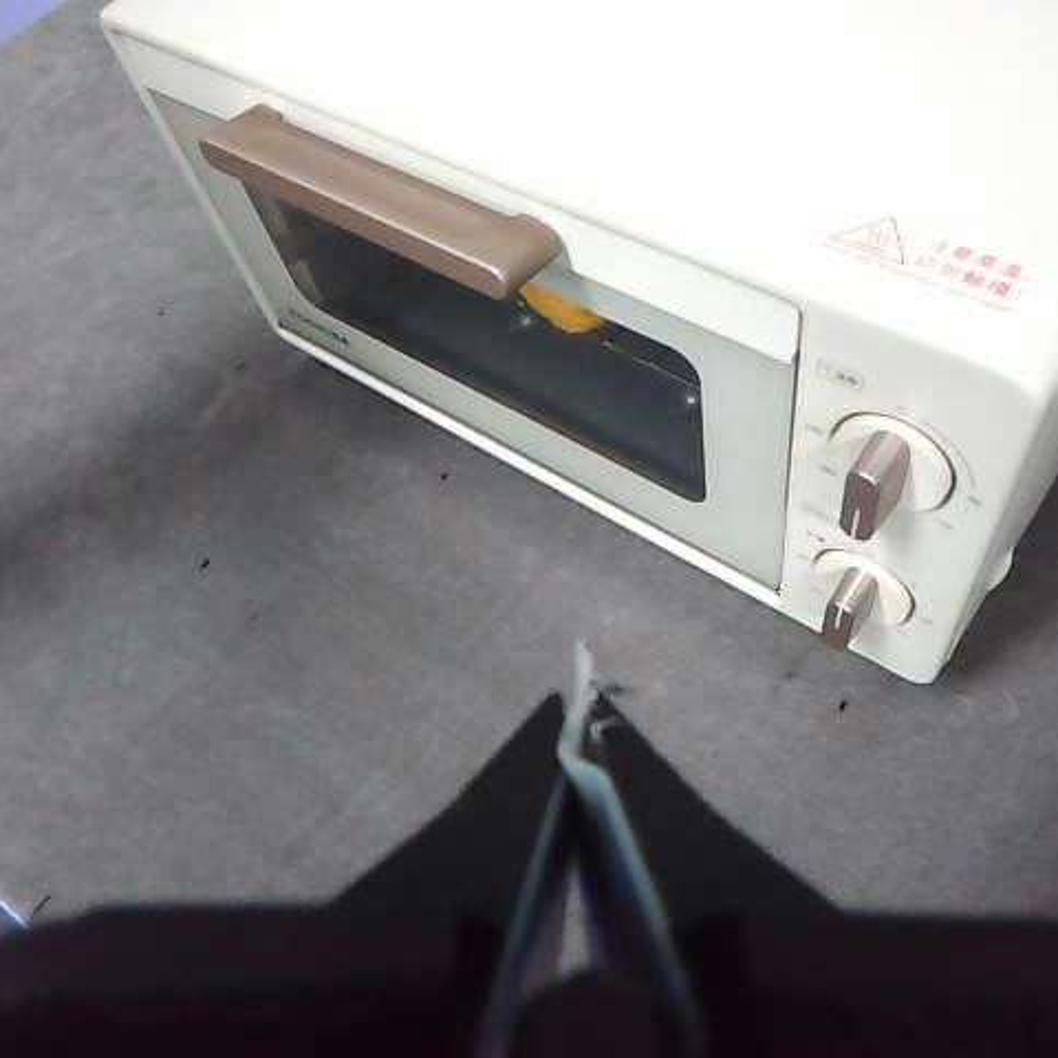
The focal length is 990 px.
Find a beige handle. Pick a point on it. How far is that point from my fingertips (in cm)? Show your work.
Where the fingertips would meet: pixel (578, 717), depth ≈ 13.4 cm
Beige handle: pixel (490, 252), depth ≈ 28.6 cm
Forward = object depth - fingertip depth = 28.6 - 13.4 = 15.2 cm
Right of the fingertips ≈ -2.6 cm
Down from the fingertips ≈ -10.5 cm
Straight-line distance = sqrt(forward^2 + right^2 + down^2) = sqrt(15.2^2 + (-2.6)^2 + (-10.5)^2) = 18.7 cm
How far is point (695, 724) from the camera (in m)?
0.41
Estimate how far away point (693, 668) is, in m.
0.42
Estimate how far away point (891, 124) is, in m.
0.28
